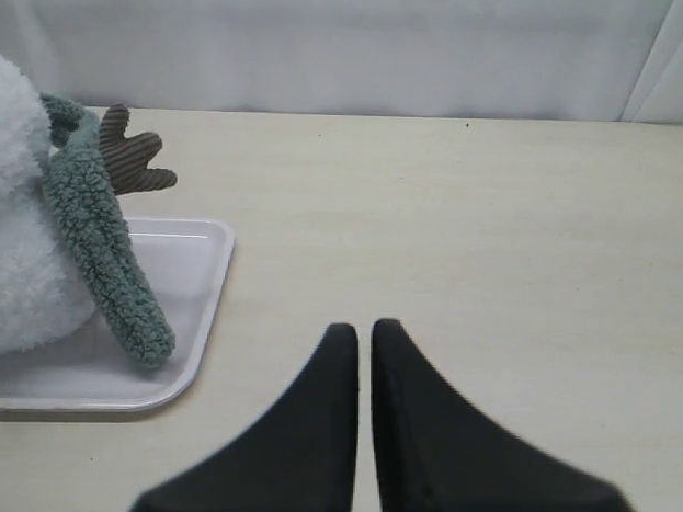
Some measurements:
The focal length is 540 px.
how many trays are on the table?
There is one tray.
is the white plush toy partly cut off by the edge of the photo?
Yes, on the left side.
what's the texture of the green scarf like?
It looks fuzzy and nubby, like fleece.
What is the depth value of the surface at column 510, row 103?
The camera is 71.2 cm from the surface at column 510, row 103.
Please compare the green scarf near column 103, row 263 and the table near column 498, row 224 and say which is nearer to the camera.
The green scarf is the nearer one.
